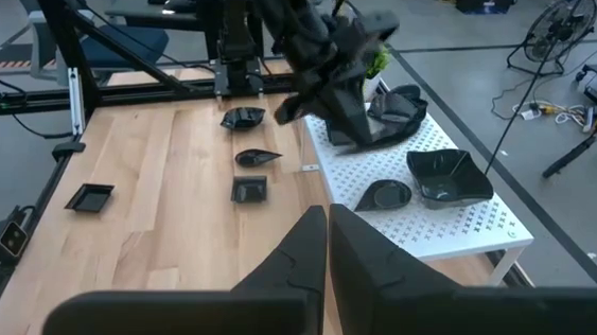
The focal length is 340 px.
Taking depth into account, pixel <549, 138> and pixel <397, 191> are 97 in apart.
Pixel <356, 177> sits 19 in from the camera.
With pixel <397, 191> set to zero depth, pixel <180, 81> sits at 17 in.
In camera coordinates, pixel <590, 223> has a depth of 70 in.
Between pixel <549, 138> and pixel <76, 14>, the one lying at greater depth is pixel <549, 138>.
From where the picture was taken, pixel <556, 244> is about 66 in away.
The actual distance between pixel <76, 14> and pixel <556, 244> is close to 83 in.
